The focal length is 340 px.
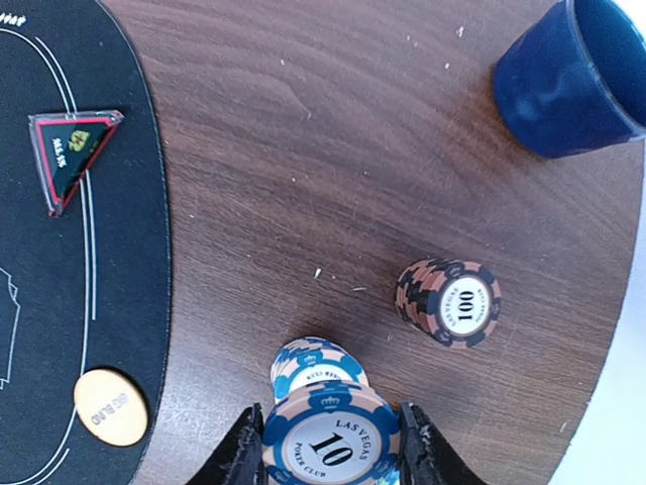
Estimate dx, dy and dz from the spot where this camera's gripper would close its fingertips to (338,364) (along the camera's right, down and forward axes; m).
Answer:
(0.003, -0.005, 0.038)

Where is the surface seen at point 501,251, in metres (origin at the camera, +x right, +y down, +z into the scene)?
(0.105, 0.007, 0.190)

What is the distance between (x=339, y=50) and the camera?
18.1cm

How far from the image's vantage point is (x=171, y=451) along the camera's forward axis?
161 mm

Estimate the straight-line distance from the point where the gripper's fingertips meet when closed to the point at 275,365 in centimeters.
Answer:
7.4

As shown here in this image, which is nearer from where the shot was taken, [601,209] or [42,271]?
[42,271]

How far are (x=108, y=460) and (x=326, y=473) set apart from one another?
0.550ft

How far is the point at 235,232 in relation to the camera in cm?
17.0

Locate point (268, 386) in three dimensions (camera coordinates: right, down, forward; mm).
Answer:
(-31, 78, 170)

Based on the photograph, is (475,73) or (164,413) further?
(475,73)

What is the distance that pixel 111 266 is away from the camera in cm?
15.8

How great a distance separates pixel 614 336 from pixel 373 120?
0.840 feet

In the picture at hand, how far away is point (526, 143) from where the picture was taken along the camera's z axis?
0.186 meters

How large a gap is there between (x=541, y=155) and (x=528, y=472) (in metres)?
0.236

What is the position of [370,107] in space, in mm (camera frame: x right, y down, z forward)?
(24, -74, 182)

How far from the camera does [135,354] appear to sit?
15.8 centimetres

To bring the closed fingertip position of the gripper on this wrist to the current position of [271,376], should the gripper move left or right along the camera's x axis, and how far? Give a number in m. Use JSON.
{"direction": "left", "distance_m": 0.031}

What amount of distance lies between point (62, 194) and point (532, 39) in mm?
275

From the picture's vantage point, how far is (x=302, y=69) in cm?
17.8

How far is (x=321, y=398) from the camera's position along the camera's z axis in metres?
0.082

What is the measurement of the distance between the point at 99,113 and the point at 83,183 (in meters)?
0.040

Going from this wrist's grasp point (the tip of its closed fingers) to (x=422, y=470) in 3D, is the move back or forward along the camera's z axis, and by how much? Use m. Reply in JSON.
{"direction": "back", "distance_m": 0.026}

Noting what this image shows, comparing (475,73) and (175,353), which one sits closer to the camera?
(175,353)

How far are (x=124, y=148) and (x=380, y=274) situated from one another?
0.513ft

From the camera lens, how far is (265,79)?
17.5cm
